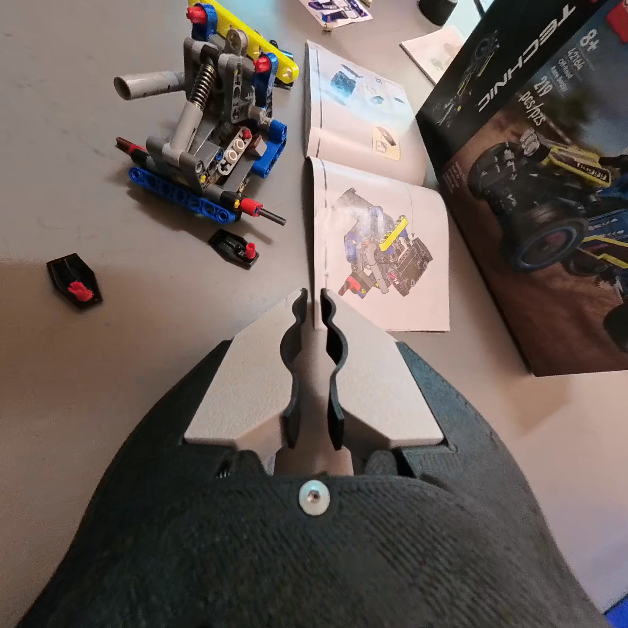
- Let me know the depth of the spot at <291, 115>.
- 205 millimeters.
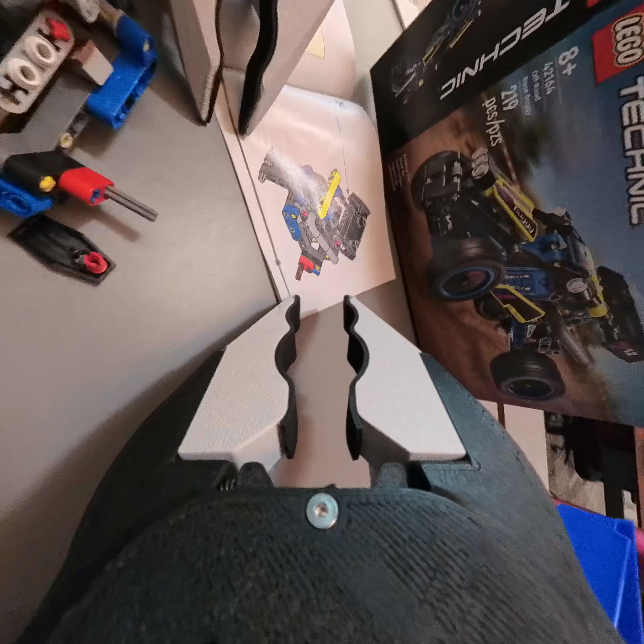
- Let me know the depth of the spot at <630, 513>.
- 1366 millimeters.
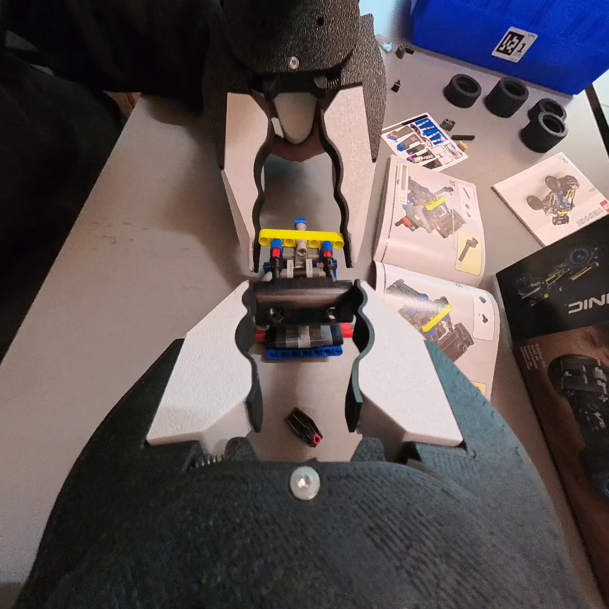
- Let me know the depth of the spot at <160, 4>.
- 204 millimeters.
